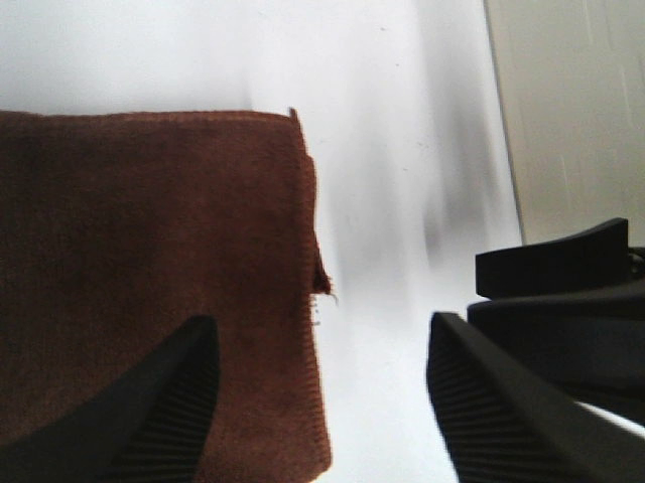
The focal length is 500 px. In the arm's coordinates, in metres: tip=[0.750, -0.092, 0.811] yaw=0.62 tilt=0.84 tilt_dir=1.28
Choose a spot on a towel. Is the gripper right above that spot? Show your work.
Towel: pixel (146, 220)
Where the gripper would land: (165, 323)
Error right in the image ≈ -0.019 m
Error up in the image ≈ 0.034 m
Image right, in the arm's axes = (cos(yaw), sin(yaw)) = (cos(0.62), sin(0.62)) = (0.814, 0.581)
Image up, in the arm's axes = (-sin(yaw), cos(yaw)) = (-0.581, 0.814)
Move = error right * image right + error up * image up = -0.019 * (0.814, 0.581) + 0.034 * (-0.581, 0.814) = (-0.035, 0.017) m
Goal = tip + move = (0.750, -0.092) + (-0.035, 0.017) = (0.715, -0.075) m
Length of the move = sqrt((-0.035)^2 + 0.017^2) = 0.039 m
Lined up (within 0.02 m)? 0.039 >= 0.02, so no
